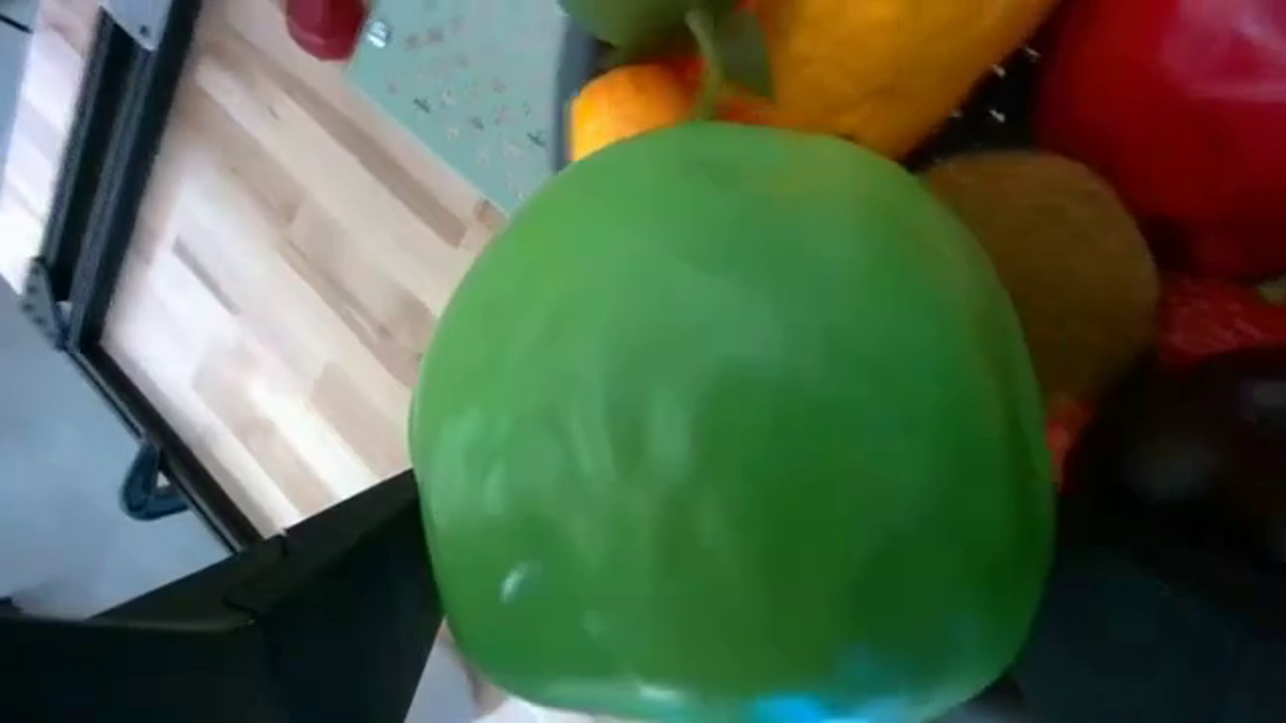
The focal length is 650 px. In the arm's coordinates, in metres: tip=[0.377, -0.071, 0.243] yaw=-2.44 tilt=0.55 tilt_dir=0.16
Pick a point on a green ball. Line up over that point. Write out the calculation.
Green ball: pixel (726, 402)
Going straight down, the gripper lands at: (708, 480)
Error right in the image ≈ 0.020 m
Error up in the image ≈ 0.020 m
Image right, in the arm's axes = (cos(yaw), sin(yaw)) = (cos(-2.44), sin(-2.44)) = (-0.764, -0.645)
Image up, in the arm's axes = (-sin(yaw), cos(yaw)) = (0.645, -0.764)
Move = error right * image right + error up * image up = 0.020 * (-0.764, -0.645) + 0.020 * (0.645, -0.764) = (-0.002, -0.028) m
Goal = tip + move = (0.377, -0.071) + (-0.002, -0.028) = (0.375, -0.099) m
Length of the move = sqrt((-0.002)^2 + (-0.028)^2) = 0.028 m
Lined up before the move (within 0.02 m)? 0.028 >= 0.02, so no
